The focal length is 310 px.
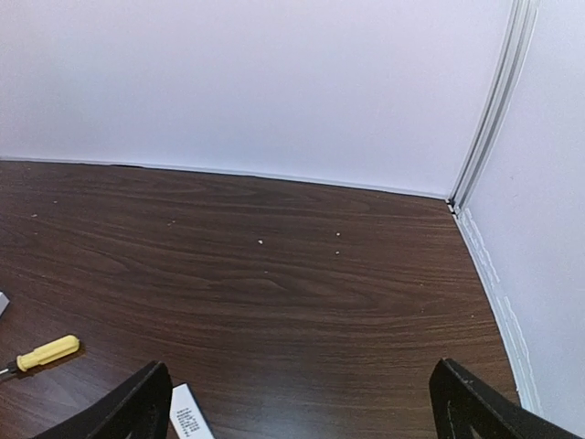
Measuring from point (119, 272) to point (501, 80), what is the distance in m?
0.66

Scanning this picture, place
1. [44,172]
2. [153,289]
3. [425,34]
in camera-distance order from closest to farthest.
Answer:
[153,289] < [425,34] < [44,172]

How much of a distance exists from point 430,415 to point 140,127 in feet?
2.06

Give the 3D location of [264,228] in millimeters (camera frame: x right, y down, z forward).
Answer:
(-47, 15, 450)

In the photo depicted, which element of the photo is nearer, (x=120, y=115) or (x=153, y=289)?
(x=153, y=289)

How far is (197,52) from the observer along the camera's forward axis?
0.44 m

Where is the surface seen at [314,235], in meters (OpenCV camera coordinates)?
(0.026, 0.026, 0.447)

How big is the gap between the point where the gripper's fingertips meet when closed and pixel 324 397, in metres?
0.21

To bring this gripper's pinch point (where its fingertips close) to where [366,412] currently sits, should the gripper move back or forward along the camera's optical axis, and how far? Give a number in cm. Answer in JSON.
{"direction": "forward", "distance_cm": 16.5}

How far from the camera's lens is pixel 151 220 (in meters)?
0.44

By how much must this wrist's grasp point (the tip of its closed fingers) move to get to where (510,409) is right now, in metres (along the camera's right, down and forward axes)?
(0.052, -0.006, -0.037)

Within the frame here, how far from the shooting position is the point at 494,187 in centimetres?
47.0

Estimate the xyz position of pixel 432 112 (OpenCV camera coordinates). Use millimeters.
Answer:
(234, -182, 479)

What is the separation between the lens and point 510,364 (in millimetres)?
294

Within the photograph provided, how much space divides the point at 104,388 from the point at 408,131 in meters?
0.57

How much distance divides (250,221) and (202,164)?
0.18 meters

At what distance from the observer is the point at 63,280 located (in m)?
0.33

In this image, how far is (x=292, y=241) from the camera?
0.43 meters

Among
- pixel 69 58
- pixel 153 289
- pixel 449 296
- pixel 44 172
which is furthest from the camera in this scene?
pixel 44 172

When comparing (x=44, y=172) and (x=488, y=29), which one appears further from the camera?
(x=44, y=172)

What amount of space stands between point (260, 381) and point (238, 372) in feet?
0.08

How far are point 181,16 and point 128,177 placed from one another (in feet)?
0.99

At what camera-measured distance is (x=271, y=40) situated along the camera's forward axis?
17.03 inches

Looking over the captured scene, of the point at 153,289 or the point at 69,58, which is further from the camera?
the point at 69,58

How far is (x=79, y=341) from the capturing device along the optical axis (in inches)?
10.67

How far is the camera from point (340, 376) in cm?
28.7

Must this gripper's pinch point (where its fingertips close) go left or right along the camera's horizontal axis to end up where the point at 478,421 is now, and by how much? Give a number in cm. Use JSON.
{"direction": "right", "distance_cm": 4.7}
